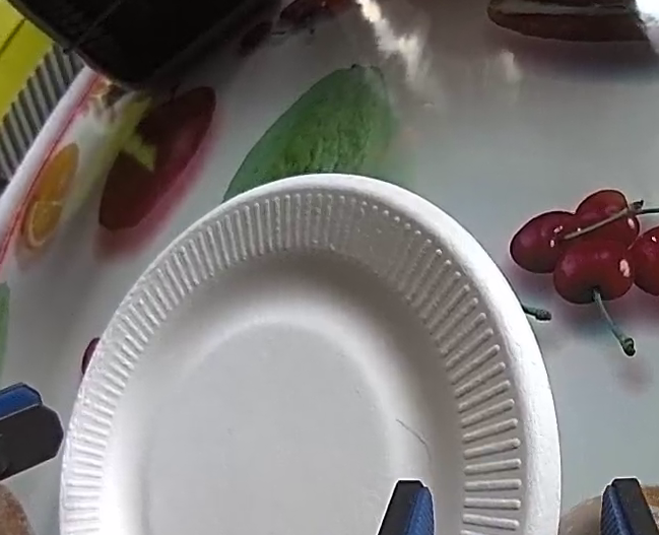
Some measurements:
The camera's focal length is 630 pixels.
In this image, the point at (183, 219) is behind the point at (594, 228) by roughly 11.1 centimeters.
The estimated depth of the point at (241, 404) from the camera is 18.5 centimeters.
Of the point at (97, 485) and the point at (414, 249), the one in front from the camera's view is the point at (414, 249).
In the real scene, the point at (414, 249) and the point at (241, 404) are separated by 7.3 centimeters, point to point.
The scene depth at the point at (198, 377) is 19.8 centimeters.
The 3D distance between the point at (183, 219) and the point at (97, 485) comes to 11.0 centimeters.
The Euclidean distance from the point at (594, 228) to the point at (372, 196) measures 5.8 centimeters.
By my estimate, the point at (372, 196) is 16.6 centimeters from the camera.
